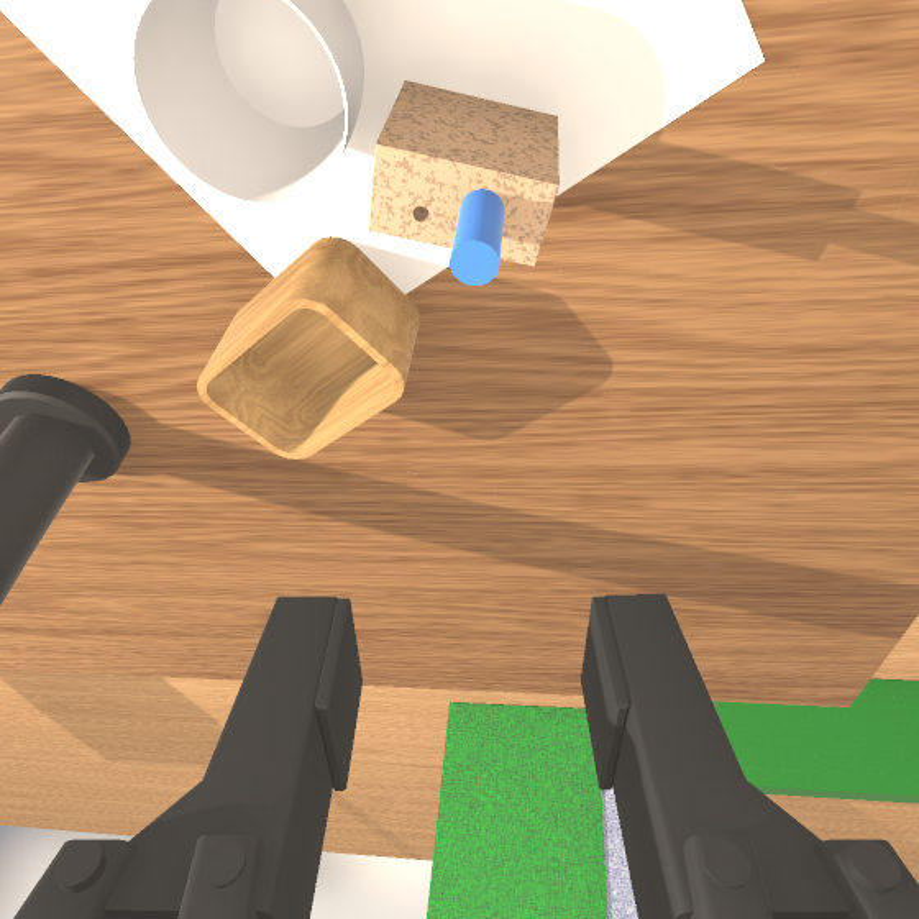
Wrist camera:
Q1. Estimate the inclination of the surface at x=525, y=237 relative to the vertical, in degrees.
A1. 90

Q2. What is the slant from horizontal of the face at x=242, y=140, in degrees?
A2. 82

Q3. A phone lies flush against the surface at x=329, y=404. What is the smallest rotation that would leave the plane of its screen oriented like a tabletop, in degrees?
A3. 90

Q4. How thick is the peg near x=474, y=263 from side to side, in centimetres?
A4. 1.7

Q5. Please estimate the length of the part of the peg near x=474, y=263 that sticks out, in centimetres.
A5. 4.0

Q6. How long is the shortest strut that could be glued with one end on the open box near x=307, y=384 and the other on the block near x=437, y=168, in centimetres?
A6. 5.3

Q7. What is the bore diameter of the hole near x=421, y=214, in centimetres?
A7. 0.7

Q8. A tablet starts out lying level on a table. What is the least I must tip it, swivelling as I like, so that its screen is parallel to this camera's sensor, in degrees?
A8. 47

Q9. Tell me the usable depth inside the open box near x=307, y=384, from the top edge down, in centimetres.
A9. 5.5

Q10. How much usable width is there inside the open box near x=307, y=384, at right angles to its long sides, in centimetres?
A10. 6.5

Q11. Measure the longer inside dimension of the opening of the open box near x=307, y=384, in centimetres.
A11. 9.4

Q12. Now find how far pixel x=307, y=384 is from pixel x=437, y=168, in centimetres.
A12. 20.5

